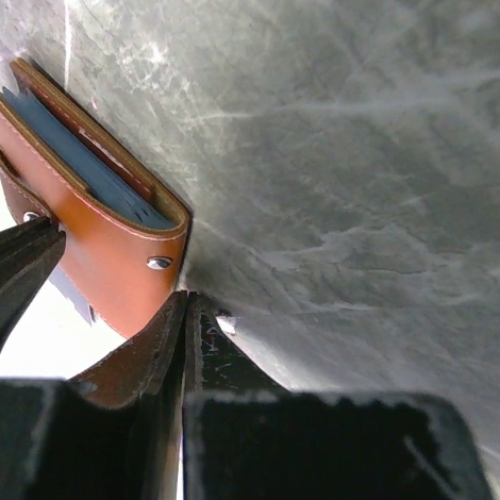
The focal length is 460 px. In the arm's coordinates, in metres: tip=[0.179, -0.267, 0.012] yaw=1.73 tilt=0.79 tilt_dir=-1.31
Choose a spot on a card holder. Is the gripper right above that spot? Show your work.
Card holder: pixel (120, 263)
Going straight down, the gripper lands at: (197, 295)
Offset right in the image ≈ -0.016 m
Offset up in the image ≈ 0.018 m
Image right, in the arm's axes = (cos(yaw), sin(yaw)) = (cos(1.73), sin(1.73)) = (-0.159, 0.987)
Image up, in the arm's axes = (-sin(yaw), cos(yaw)) = (-0.987, -0.159)
Move = offset right × image right + offset up × image up = -0.016 × (-0.159, 0.987) + 0.018 × (-0.987, -0.159) = (-0.015, -0.019) m
Target = tip + move = (0.179, -0.267) + (-0.015, -0.019) = (0.164, -0.286) m
Length of the move = √((-0.015)² + (-0.019)²) = 0.024 m
Lined up (within 0.02 m)? 0.024 ≥ 0.02, so no
